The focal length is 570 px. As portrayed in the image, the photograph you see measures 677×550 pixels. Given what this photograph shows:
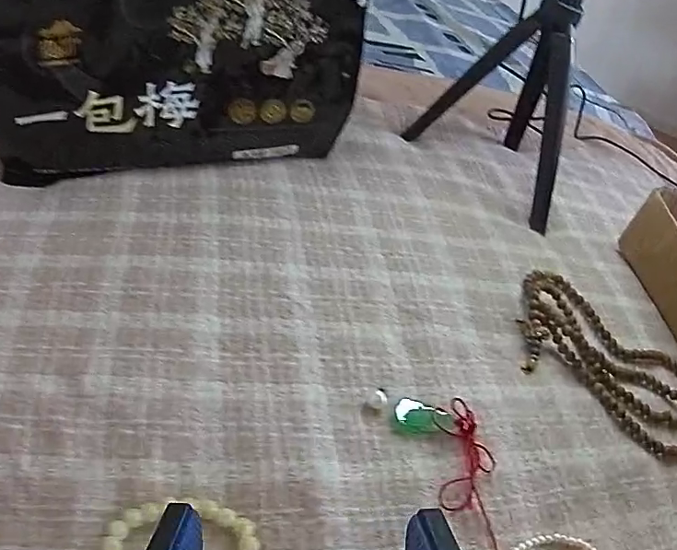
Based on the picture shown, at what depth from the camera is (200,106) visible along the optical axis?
34.1 centimetres

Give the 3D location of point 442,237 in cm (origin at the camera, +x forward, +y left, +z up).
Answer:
(36.9, -6.8, 2.6)

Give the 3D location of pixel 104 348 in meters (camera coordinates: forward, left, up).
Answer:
(0.242, 0.106, -0.031)

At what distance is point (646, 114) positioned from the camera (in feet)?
6.367

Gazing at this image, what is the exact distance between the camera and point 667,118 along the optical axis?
1.948m

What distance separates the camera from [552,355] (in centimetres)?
31.4

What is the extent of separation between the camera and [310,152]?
1.318ft

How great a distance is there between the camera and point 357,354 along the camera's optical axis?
278mm

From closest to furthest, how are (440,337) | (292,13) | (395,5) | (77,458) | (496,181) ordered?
(77,458) < (440,337) < (292,13) < (496,181) < (395,5)

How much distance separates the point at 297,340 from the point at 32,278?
0.459 ft

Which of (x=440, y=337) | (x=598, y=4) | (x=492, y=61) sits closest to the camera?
(x=440, y=337)

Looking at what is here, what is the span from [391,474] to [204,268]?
0.469ft

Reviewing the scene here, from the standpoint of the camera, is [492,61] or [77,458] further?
[492,61]

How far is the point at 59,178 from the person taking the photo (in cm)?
32.7

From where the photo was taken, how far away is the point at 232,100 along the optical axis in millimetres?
347

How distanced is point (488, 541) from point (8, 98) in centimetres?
34.0

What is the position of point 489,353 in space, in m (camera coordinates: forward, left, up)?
(0.302, -0.083, -0.041)

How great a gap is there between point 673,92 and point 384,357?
2.186 metres

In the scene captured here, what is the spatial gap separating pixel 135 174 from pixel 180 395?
0.175 meters

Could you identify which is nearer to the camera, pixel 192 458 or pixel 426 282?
pixel 192 458

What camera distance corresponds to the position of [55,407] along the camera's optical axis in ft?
0.697

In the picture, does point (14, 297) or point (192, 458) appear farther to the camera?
point (14, 297)

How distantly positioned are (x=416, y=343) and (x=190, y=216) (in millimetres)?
147
